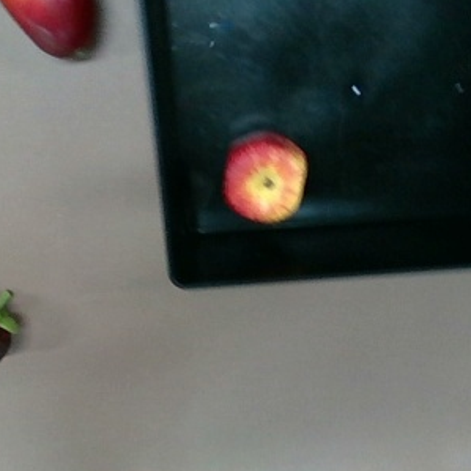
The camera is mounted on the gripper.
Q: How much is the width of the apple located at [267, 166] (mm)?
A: ~62 millimeters
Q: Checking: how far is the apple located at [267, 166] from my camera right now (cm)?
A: ~46.1 centimeters
